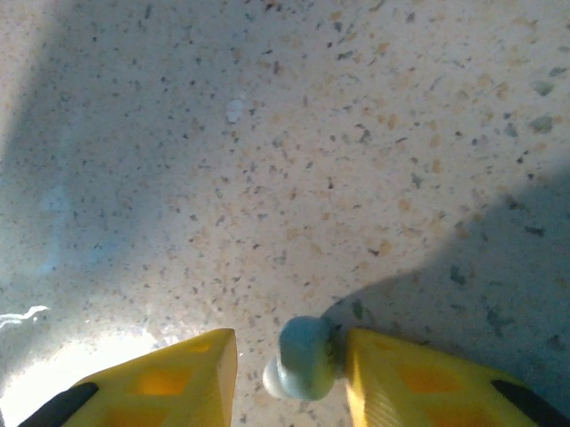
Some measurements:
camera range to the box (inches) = not in this picture
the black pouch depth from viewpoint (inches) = no black pouch in this image
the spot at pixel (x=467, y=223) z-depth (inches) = 3.0
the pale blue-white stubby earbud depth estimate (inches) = 3.4
